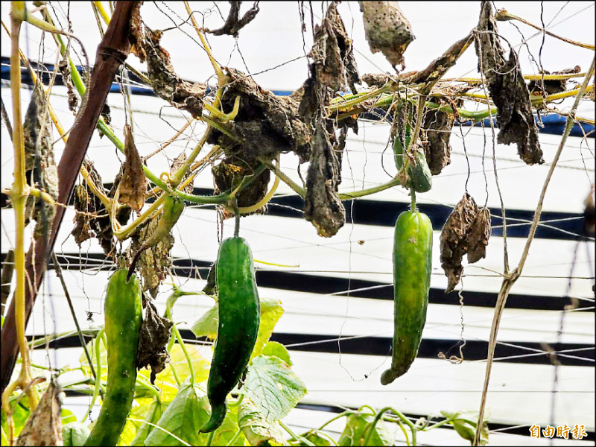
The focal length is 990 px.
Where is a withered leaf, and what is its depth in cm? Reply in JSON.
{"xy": [39, 162], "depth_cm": 97.0}
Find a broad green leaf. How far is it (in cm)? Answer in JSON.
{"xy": [264, 327], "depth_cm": 166.7}
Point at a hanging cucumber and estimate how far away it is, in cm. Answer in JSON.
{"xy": [232, 324], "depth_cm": 109.8}
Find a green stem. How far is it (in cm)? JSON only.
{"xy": [97, 374], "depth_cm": 132.7}
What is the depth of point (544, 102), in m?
1.30
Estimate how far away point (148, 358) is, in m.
1.20
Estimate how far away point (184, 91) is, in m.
1.10
